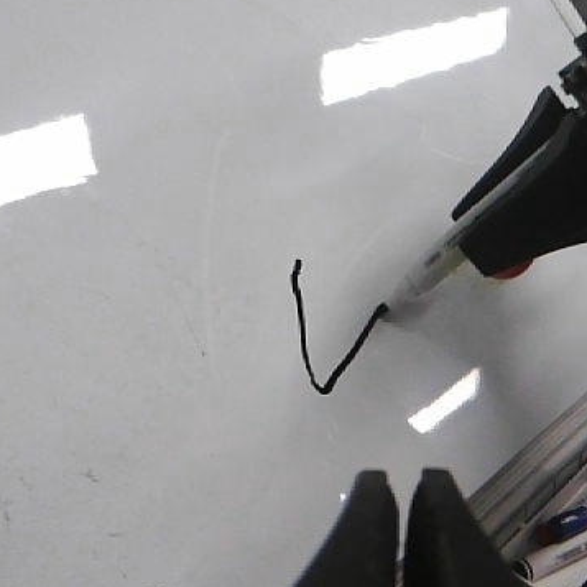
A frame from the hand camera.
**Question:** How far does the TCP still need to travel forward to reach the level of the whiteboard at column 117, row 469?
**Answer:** 5.2 in.

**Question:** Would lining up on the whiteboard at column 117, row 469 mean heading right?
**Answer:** no

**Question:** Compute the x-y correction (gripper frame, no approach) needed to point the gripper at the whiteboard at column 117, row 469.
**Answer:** 3.6 in to the left, then 2.9 in down.

